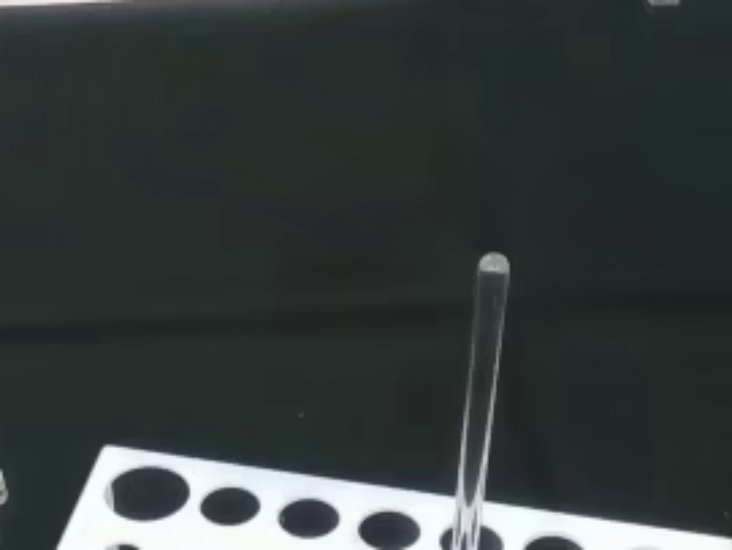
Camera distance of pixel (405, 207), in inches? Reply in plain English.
From the lens, pixel (405, 207) is about 34.8 inches away.

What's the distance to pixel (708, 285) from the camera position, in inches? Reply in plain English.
Pixel (708, 285) is at a depth of 32.8 inches.

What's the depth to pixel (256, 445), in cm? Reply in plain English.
The range from the camera to pixel (256, 445) is 73.2 centimetres.

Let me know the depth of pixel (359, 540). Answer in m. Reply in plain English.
Pixel (359, 540) sits 0.564 metres from the camera.

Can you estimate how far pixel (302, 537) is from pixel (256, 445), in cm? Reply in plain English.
The actual distance between pixel (256, 445) and pixel (302, 537) is close to 14.1 centimetres.

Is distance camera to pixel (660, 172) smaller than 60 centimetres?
no

